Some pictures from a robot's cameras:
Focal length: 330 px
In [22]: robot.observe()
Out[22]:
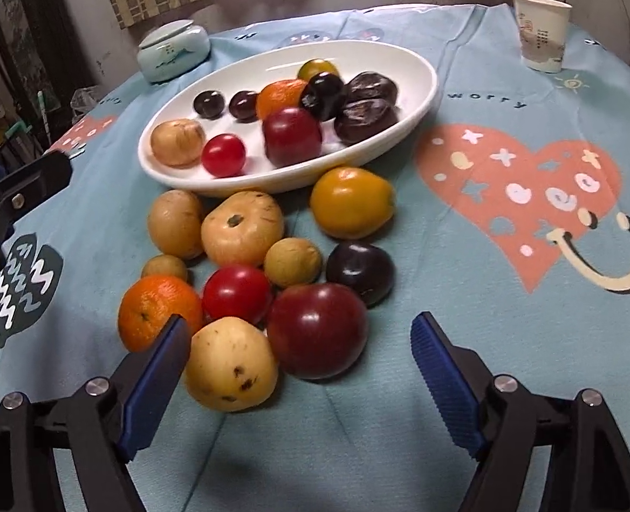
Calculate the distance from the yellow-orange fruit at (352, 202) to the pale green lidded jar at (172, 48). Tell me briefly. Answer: About 486 mm apart.
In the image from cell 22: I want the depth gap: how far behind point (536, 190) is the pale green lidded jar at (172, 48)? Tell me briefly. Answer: It's 262 mm deeper.
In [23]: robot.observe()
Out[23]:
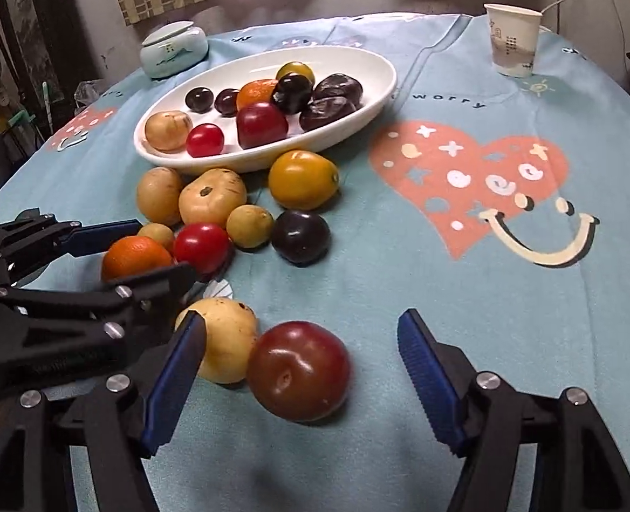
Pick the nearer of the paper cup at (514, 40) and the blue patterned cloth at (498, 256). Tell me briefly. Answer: Looks like the blue patterned cloth.
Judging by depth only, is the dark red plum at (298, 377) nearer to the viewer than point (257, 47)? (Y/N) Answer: Y
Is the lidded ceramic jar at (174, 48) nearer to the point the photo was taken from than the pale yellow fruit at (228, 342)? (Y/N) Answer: N
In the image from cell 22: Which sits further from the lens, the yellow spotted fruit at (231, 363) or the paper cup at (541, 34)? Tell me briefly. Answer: The paper cup is deeper.
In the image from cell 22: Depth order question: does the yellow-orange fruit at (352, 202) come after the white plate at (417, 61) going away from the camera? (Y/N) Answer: N
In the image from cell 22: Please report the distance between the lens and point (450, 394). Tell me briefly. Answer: 81 mm.
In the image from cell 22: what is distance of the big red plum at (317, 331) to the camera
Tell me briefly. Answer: I'd estimate 116 mm.
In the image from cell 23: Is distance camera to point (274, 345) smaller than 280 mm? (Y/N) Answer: Y
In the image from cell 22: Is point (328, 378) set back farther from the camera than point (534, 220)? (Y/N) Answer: N
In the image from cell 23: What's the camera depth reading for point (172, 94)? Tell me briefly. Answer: Roughly 325 mm from the viewpoint.
